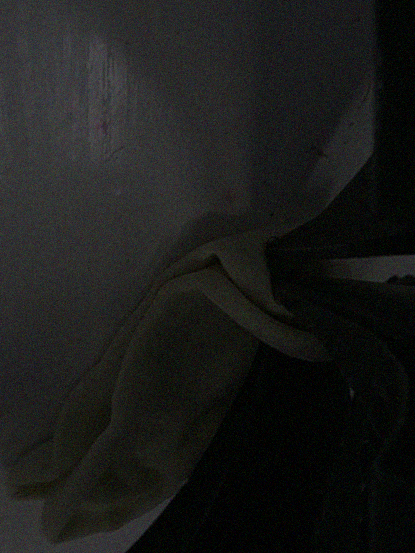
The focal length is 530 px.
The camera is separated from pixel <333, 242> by 0.095 m.
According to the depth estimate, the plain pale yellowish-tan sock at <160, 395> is 0.165 m from the camera.
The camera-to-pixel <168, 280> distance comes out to 0.145 m.
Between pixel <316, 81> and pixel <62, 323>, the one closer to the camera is pixel <316, 81>.
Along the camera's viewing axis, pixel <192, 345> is 0.163 m out.
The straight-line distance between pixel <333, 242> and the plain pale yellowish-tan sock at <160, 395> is 0.090 m.
